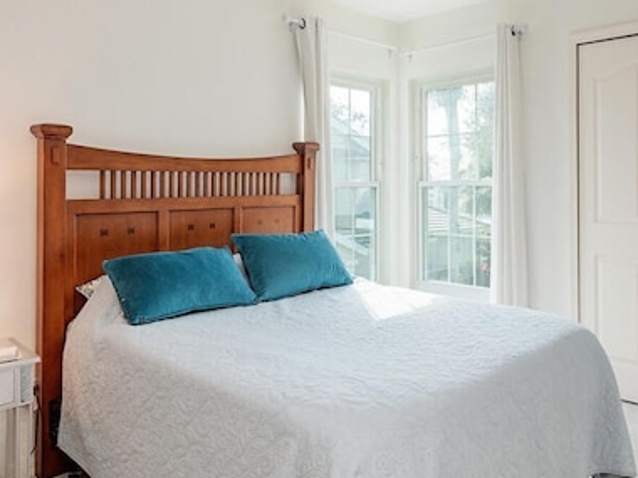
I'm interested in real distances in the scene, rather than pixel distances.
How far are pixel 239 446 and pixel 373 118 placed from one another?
3.16 metres

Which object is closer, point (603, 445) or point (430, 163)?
point (603, 445)

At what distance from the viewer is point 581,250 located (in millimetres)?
3460

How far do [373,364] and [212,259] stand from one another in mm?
1207

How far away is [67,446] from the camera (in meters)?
2.63

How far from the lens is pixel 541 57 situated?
3.54m

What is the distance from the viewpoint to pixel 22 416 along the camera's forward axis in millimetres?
2374

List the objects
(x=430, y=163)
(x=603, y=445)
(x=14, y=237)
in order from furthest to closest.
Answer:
(x=430, y=163)
(x=14, y=237)
(x=603, y=445)

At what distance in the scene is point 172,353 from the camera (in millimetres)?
2130

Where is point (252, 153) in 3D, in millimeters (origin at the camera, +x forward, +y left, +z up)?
(3592, 394, 531)

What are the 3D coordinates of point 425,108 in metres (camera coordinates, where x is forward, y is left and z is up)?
(4.39, -0.84, 1.02)

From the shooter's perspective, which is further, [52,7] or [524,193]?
[524,193]

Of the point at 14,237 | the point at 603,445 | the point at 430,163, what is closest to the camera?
the point at 603,445

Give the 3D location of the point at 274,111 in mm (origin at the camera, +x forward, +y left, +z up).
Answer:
(3670, 271, 812)

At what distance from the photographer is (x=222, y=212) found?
3.34m

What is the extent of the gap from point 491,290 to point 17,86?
2893 millimetres

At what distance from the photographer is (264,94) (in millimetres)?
3614

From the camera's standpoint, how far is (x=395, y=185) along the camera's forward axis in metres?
4.47

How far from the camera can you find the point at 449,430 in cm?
154

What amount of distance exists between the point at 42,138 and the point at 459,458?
7.20 ft

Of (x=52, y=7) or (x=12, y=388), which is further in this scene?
(x=52, y=7)

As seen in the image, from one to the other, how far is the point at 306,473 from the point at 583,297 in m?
2.62

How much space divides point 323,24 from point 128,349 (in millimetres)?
2399
